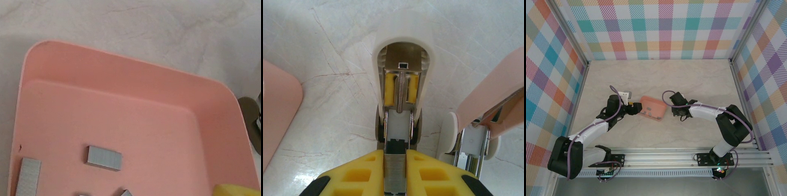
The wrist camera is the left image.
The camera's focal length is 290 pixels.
From the camera, how far is the salmon-pink tray at [113, 70], in cm? Leave out the unit.
21.8
The salmon-pink tray at [113, 70] and the point at [254, 123]: distance, in cm? Leave out the unit.
17.4
Is the point at [45, 19] set back farther from the camera than the point at [7, 155]? (yes/no)
Yes
Is the point at [253, 186] more distant from the camera than 30 cm? (yes/no)
No
I want to know how far the point at [78, 150] is from the point at [125, 94]. Report lengths in cm. Leave out the unit.
6.6
Find the depth of the point at [125, 94]. Report lengths in cm. Leave out the unit.
24.9
The point at [78, 150] is how far from the camera, in cm? Leave out the unit.
20.8
